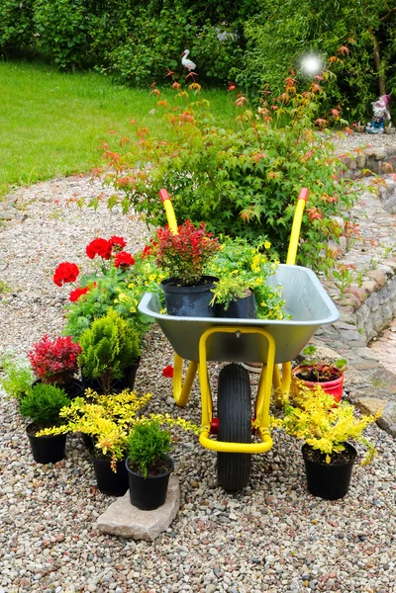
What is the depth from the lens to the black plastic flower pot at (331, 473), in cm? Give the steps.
Opposite edges: (343, 443), (343, 497)
Physical size across the view ≈ 20.5 cm
Apparent size = 497 - 443 = 54 px
Focal length ≈ 700 px
Distance from the camera = focal length * physical size / apparent size = 700 * 20.5 / 54 = 265.7 cm
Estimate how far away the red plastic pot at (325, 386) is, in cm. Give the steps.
Opposite edges: (291, 379), (343, 388)
Physical size across the view ≈ 23.9 cm
Apparent size = sqrt((343 - 291)^2 + (388 - 379)^2) = 53 px
Distance from the camera = focal length * physical size / apparent size = 700 * 23.9 / 53 = 315.7 cm
